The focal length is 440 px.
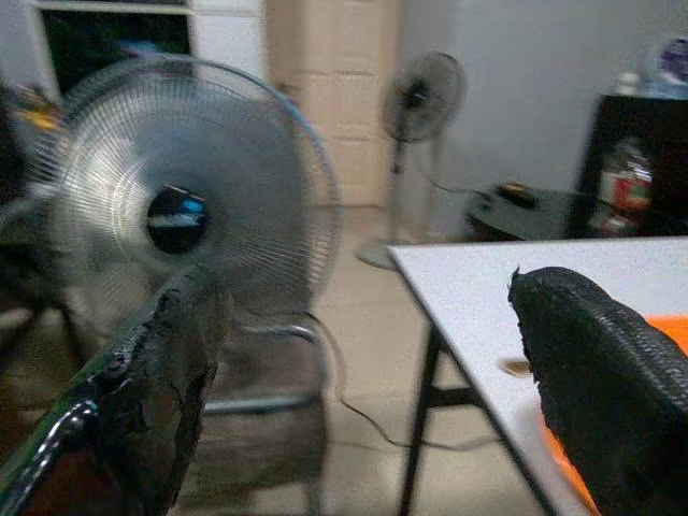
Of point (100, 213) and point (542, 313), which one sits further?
point (100, 213)

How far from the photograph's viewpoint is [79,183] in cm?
53.8

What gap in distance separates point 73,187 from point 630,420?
24.25 inches

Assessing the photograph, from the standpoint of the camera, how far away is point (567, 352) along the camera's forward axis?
0.076 meters

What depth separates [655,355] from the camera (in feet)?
0.206

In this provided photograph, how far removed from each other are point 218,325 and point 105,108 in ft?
1.827

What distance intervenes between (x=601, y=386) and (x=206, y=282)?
0.229ft

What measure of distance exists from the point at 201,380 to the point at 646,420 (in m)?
0.071

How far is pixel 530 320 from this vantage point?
0.087 metres

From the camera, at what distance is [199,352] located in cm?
7.7

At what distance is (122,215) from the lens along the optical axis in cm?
55.5

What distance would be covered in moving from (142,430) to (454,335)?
377 mm

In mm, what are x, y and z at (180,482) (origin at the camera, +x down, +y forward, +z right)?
(41, 77, -29)

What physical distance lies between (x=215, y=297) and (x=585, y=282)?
7.0 centimetres

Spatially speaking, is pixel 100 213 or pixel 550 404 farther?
pixel 100 213

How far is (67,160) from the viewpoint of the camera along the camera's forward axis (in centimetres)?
53.1

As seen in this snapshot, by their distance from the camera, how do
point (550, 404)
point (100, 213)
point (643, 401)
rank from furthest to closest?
point (100, 213) → point (550, 404) → point (643, 401)

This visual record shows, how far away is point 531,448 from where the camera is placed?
0.975ft

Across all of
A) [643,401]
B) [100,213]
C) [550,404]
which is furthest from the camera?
[100,213]

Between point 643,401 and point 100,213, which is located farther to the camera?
point 100,213

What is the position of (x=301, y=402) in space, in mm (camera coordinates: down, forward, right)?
(243, 711, -71)

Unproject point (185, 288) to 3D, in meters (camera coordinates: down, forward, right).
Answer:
(0.006, 0.078, -0.029)

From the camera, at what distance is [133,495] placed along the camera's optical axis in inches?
2.51
